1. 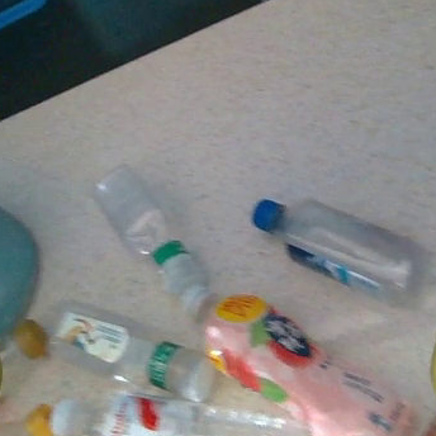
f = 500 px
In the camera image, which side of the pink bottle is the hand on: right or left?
left
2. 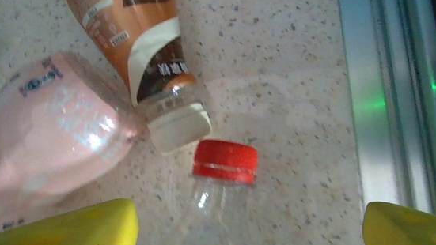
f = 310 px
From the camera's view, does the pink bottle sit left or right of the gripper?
left
